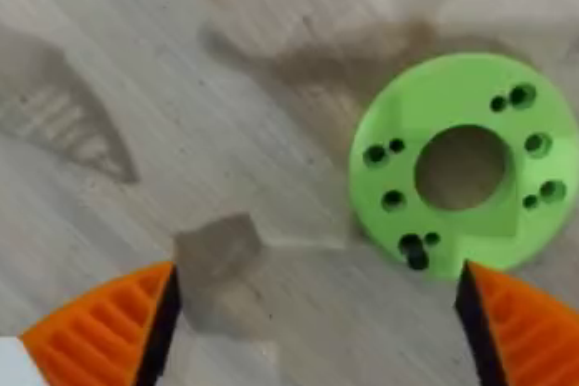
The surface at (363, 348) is 0.0 cm above the table.
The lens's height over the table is 25.8 cm.
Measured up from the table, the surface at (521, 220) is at 1.7 cm.
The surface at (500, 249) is 1.8 cm above the table.
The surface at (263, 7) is 0.0 cm above the table.
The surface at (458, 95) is 2.2 cm above the table.
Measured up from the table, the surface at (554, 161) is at 1.9 cm.
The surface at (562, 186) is 1.6 cm above the table.
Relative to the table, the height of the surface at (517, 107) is 1.9 cm.
